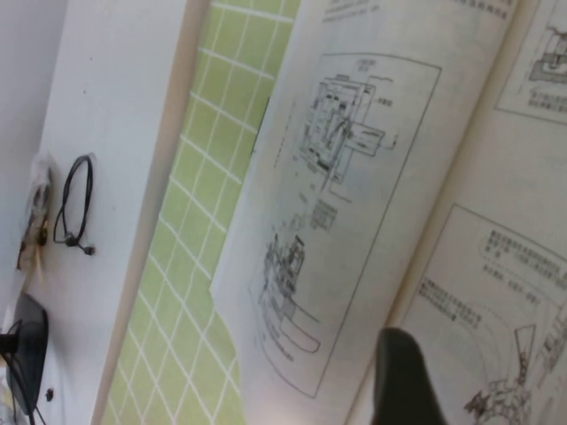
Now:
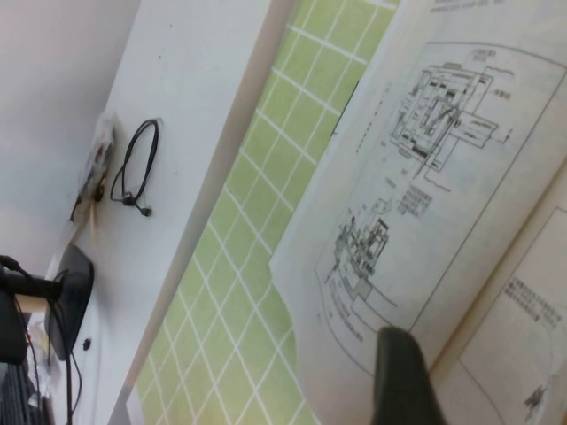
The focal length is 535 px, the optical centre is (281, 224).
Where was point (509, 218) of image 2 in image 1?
[409, 221]
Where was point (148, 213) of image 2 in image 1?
[91, 252]
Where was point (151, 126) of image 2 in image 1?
[85, 162]
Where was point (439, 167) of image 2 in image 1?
[340, 179]
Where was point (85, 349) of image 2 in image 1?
[48, 400]
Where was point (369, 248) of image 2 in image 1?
[290, 266]
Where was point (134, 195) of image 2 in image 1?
[75, 235]
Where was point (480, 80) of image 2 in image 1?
[365, 90]
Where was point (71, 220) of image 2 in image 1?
[18, 268]
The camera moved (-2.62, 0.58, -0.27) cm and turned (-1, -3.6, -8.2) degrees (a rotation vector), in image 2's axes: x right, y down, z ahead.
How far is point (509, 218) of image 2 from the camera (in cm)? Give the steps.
Match in image 1: (409, 221)
Lens distortion: small
Without the rotation = (409, 221) rotated by (1, 3.6, 8.2) degrees = (445, 233)
Parallax in x = 445 - 509 = -64 px
Pixels from centre = 445 - 281 = 164 px
Depth = (focal length * move right - pixels from centre * move ahead) / parallax = (535 * (-2.62) - 164 * (-0.27)) / (-64) = (-1401.7 - (-44.28)) / (-64) = -1357.42 / (-64) = 21.2 cm
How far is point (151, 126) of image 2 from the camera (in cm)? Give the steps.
Match in image 1: (85, 162)
Lens distortion: small
Without the rotation = (85, 162) rotated by (1, 3.6, 8.2) degrees = (133, 129)
Parallax in x = 133 - 151 = -18 px
Pixels from centre = 133 - 281 = -148 px
Depth = (focal length * move right - pixels from centre * move ahead) / parallax = (535 * (-2.62) - (-148) * (-0.27)) / (-18) = (-1401.7 - 39.96) / (-18) = -1441.66 / (-18) = 80.1 cm
